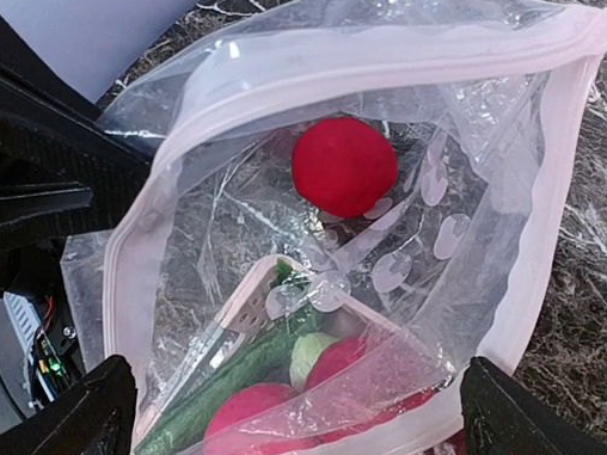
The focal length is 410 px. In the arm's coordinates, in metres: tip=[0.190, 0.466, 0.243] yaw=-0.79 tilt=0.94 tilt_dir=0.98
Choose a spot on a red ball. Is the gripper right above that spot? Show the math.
Red ball: pixel (344, 161)
Going straight down, the gripper lands at: (377, 372)
Error right in the image ≈ -0.007 m
Error up in the image ≈ 0.146 m
Image right, in the arm's axes = (cos(yaw), sin(yaw)) = (cos(-0.79), sin(-0.79)) = (0.704, -0.710)
Image up, in the arm's axes = (-sin(yaw), cos(yaw)) = (0.710, 0.704)
Move = error right * image right + error up * image up = -0.007 * (0.704, -0.710) + 0.146 * (0.710, 0.704) = (0.099, 0.108) m
New position = tip + move = (0.190, 0.466) + (0.099, 0.108) = (0.289, 0.574) m
Distance to move = sqrt(0.099^2 + 0.108^2) = 0.147 m
Lined up (within 0.02 m)? 0.147 >= 0.02, so no
